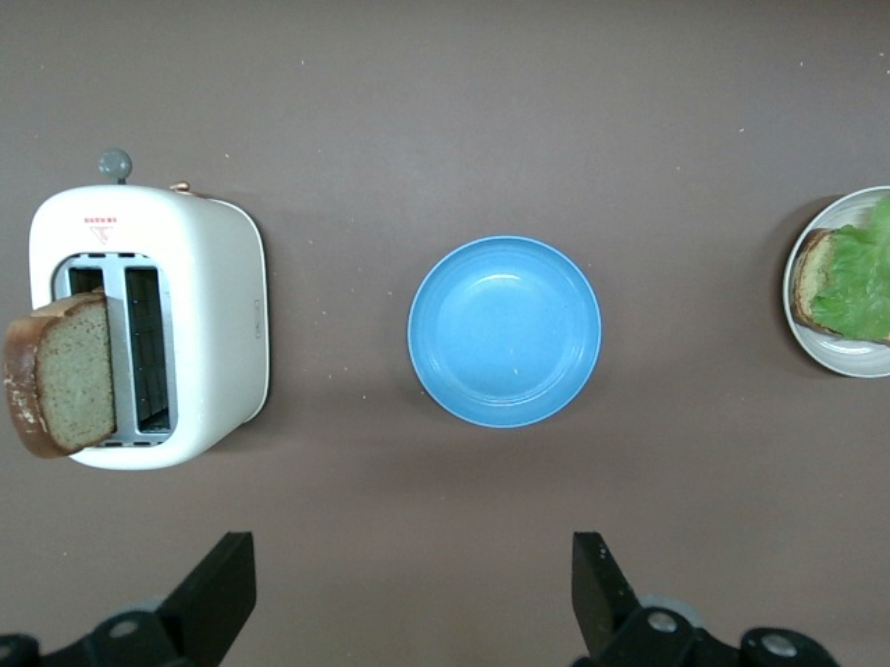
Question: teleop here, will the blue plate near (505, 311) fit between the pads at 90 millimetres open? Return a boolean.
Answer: False

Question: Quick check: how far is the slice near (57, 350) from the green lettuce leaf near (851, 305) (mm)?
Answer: Approximately 700 millimetres

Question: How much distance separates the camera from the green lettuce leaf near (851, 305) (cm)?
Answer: Approximately 54.6 centimetres

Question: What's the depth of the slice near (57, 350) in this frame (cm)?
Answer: Approximately 35.5 centimetres

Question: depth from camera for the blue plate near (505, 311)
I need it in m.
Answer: Approximately 0.564 metres

